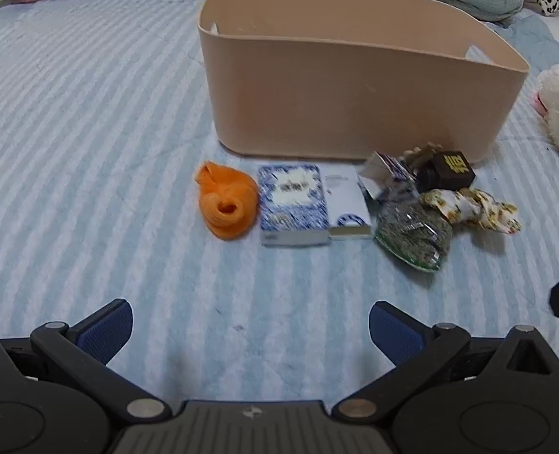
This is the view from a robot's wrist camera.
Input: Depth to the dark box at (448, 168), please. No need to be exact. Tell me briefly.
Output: Approximately 27 centimetres.
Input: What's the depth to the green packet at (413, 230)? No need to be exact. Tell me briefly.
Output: About 24 centimetres from the camera.
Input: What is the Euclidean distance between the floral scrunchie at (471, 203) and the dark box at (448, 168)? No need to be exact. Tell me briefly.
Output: Around 4 centimetres.
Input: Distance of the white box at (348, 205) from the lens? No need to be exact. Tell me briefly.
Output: 26 centimetres, roughly.
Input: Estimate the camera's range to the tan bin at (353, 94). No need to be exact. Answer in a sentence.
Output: I'd estimate 25 centimetres.
